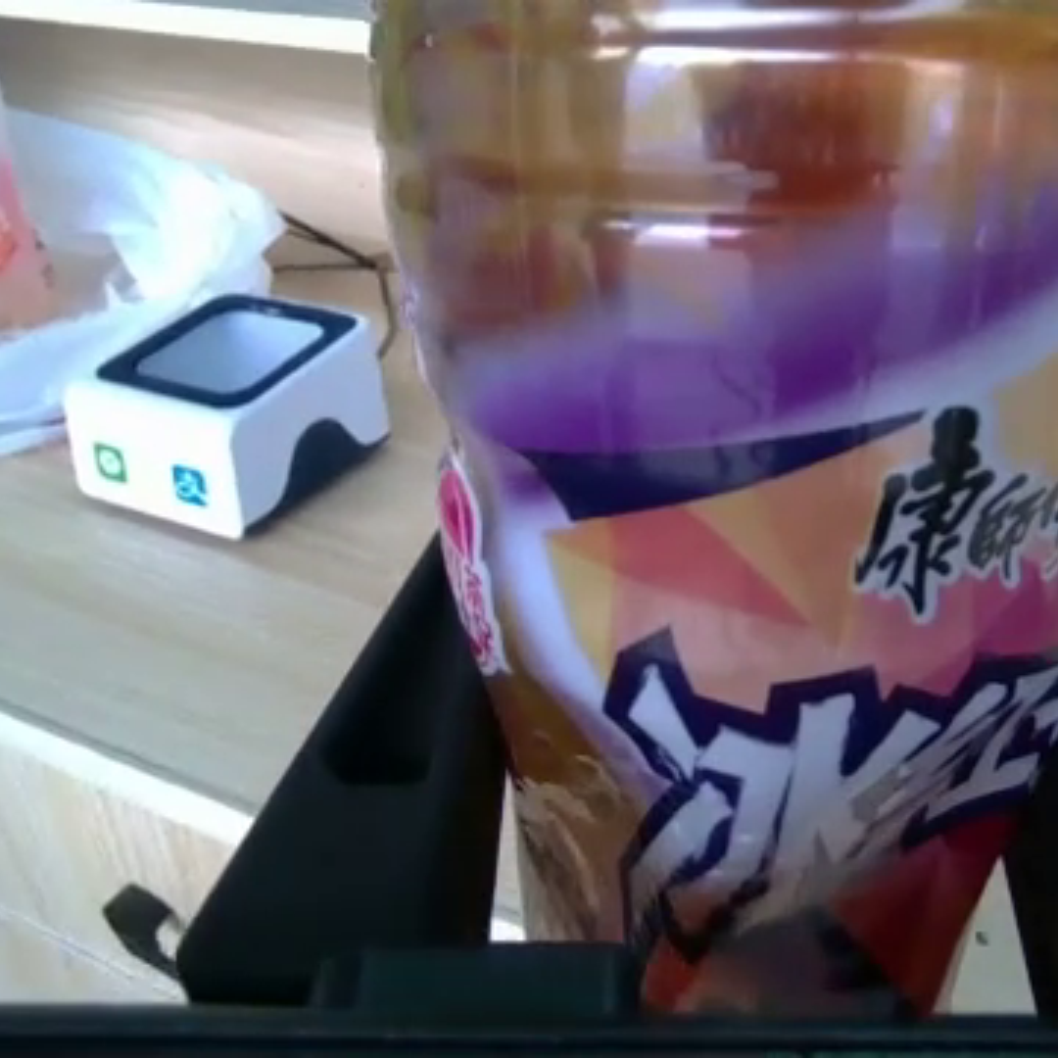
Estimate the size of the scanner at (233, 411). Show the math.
Real size: about 14.0 cm
Opposite edges: (93, 499), (367, 327)
Apparent size = sqrt((367 - 93)^2 + (499 - 327)^2) = 324 px
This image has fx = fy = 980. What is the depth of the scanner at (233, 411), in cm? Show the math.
Distance from the camera = focal length * real size / apparent size = 980 * 14.0 / 324 = 42.3 cm
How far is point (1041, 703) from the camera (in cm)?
8.1
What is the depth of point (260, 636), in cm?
37.3
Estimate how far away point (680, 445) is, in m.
0.064
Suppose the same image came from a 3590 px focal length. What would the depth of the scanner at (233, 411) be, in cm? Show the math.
Distance from the camera = focal length * real size / apparent size = 3590 * 14.0 / 324 = 155.1 cm
